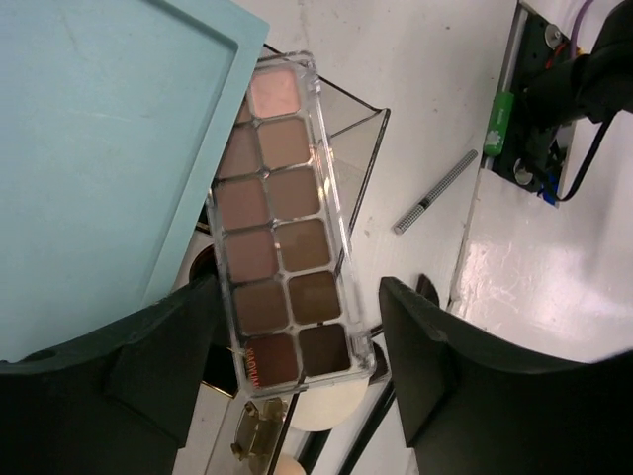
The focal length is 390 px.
At what distance from the camera does the palette at column 300, row 335 appear in inches? Roughly is fine. Digits only. 6
